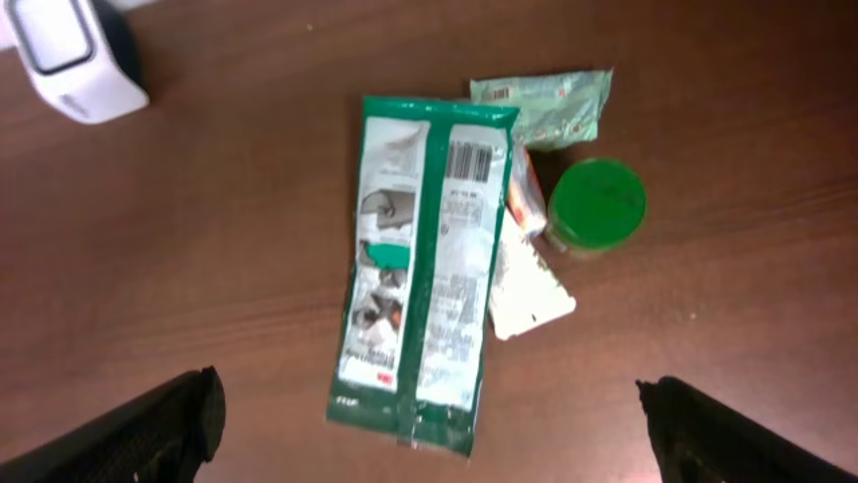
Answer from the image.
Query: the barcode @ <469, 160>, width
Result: ~36 mm
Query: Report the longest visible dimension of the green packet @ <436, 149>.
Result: ~300 mm
